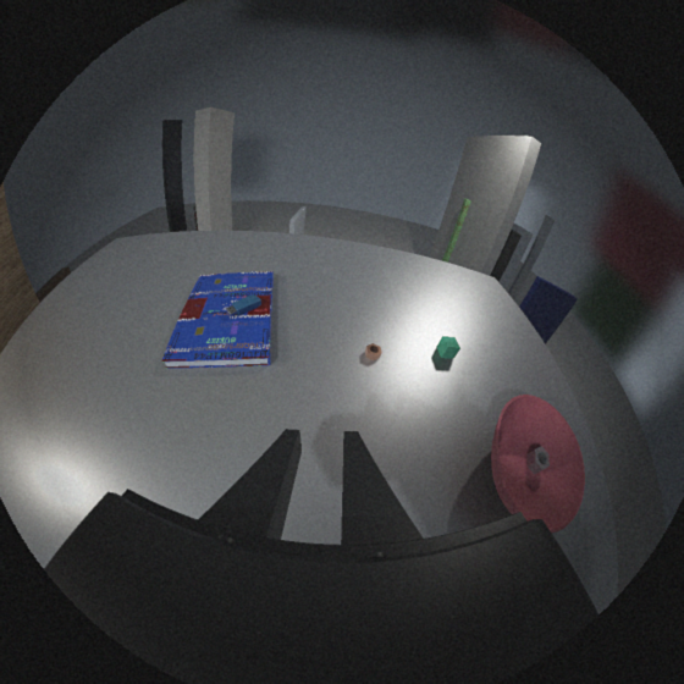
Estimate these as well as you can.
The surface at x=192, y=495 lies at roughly 123 mm from the camera.
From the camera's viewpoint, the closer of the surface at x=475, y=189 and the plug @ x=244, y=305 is the plug @ x=244, y=305.
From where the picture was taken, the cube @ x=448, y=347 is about 256 mm away.
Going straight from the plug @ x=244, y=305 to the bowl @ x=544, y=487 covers 396 mm.
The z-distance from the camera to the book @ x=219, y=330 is 230 mm.
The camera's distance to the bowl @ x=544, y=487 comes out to 146 mm.
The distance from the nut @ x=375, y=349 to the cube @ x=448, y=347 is 89 mm.
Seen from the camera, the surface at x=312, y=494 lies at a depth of 146 mm.
